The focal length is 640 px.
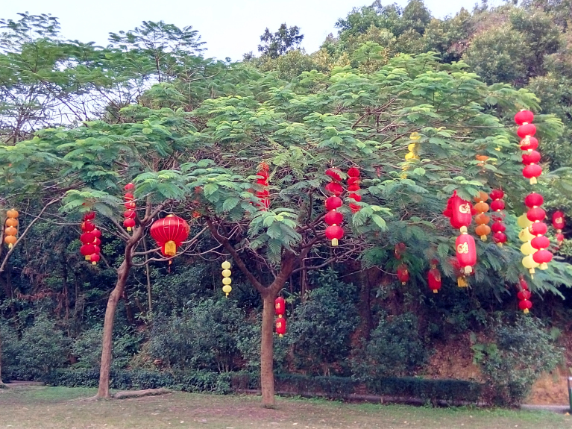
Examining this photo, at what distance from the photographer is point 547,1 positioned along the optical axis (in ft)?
63.5

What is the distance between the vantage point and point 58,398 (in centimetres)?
1221

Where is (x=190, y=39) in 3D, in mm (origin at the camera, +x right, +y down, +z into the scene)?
(-1587, -2909, 10759)

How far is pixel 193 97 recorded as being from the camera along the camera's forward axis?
10.5 metres

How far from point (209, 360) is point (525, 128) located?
8808 millimetres

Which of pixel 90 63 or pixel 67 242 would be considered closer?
pixel 90 63

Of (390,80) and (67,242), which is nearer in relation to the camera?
(390,80)

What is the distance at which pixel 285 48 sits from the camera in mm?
20799

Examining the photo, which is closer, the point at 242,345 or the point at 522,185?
the point at 522,185

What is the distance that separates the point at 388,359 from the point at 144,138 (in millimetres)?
6495

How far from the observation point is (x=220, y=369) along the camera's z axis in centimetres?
1386

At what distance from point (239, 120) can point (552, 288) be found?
5947 millimetres

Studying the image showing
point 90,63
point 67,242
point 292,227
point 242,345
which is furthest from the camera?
point 67,242

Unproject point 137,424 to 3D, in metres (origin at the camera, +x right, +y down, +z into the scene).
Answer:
(-2.06, 2.92, 8.82)

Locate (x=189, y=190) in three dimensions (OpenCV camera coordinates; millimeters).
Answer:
(-1181, -292, 7892)

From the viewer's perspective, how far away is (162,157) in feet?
29.0

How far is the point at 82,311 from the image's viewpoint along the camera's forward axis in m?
16.9

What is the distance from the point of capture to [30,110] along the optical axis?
11.3m

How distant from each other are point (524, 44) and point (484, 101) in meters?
8.39

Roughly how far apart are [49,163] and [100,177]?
0.65 meters

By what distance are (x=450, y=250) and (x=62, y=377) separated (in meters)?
10.3

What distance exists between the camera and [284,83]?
10555 millimetres

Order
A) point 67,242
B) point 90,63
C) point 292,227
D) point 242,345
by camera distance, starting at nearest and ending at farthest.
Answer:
point 292,227 → point 90,63 → point 242,345 → point 67,242
